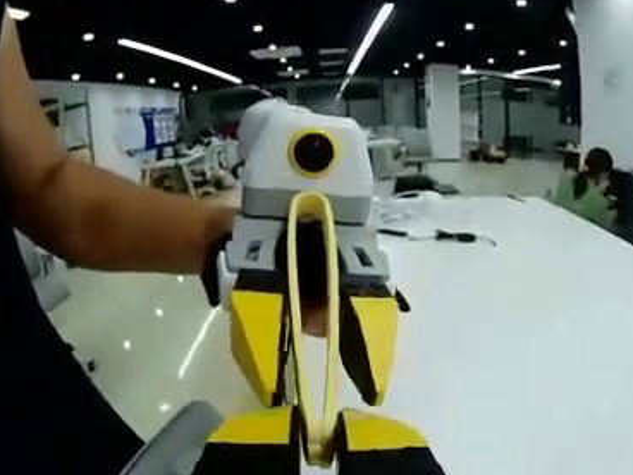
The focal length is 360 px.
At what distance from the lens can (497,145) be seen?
5.253 m

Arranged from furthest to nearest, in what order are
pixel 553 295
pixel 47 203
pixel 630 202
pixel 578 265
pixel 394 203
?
1. pixel 630 202
2. pixel 394 203
3. pixel 578 265
4. pixel 553 295
5. pixel 47 203

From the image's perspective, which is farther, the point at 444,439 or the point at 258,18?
the point at 258,18

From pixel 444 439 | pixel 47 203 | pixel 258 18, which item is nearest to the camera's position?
pixel 47 203

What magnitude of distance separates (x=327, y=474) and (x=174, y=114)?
608.4 cm

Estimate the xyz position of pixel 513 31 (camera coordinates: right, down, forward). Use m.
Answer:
(2.864, -3.054, 4.143)

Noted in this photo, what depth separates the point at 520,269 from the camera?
2.998 feet

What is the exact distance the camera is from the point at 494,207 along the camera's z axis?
1559 millimetres

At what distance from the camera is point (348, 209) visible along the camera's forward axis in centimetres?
21.1

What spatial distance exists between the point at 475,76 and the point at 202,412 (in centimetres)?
614.7

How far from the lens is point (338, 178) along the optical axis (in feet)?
0.669

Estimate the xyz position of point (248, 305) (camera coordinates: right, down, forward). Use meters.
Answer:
(-0.027, 0.027, 0.141)

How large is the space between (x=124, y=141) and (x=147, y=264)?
17.889 feet

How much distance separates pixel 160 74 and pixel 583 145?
575.7cm

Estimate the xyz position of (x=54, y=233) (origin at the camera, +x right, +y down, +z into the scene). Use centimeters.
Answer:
(-26.0, -0.7, 29.2)

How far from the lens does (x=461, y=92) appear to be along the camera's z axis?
17.164ft

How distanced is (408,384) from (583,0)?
3.617 m

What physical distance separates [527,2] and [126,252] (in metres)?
4.867

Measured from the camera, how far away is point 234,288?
0.498 feet

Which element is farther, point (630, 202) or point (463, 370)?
point (630, 202)

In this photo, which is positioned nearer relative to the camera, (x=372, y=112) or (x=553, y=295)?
(x=553, y=295)

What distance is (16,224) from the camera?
0.282 m

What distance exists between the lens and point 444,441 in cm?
42.2
